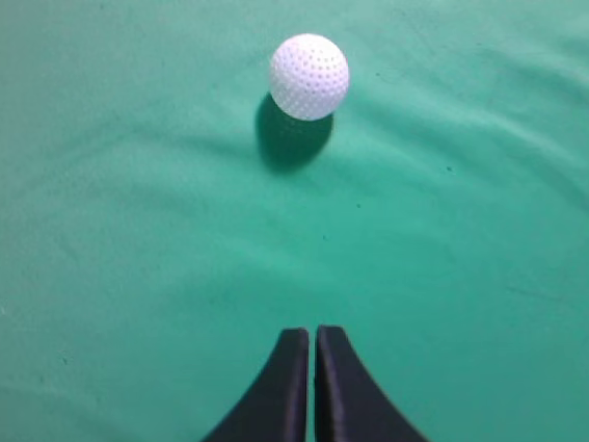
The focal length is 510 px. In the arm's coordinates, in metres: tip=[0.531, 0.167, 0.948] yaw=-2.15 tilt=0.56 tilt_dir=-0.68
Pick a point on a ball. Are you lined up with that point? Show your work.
Ball: pixel (310, 77)
Where the gripper would land: (293, 347)
Offset right in the picture ≈ 0.004 m
Offset up in the picture ≈ 0.124 m
Picture right, in the arm's axes = (cos(yaw), sin(yaw)) = (cos(-2.15), sin(-2.15)) = (-0.547, -0.837)
Picture up, in the arm's axes = (-sin(yaw), cos(yaw)) = (0.837, -0.547)
Move = offset right × picture right + offset up × picture up = 0.004 × (-0.547, -0.837) + 0.124 × (0.837, -0.547) = (0.102, -0.071) m
Goal = tip + move = (0.531, 0.167) + (0.102, -0.071) = (0.633, 0.096) m
Distance to move = √(0.102² + (-0.071)²) = 0.124 m
Lined up (within 0.02 m)? 0.124 ≥ 0.02, so no
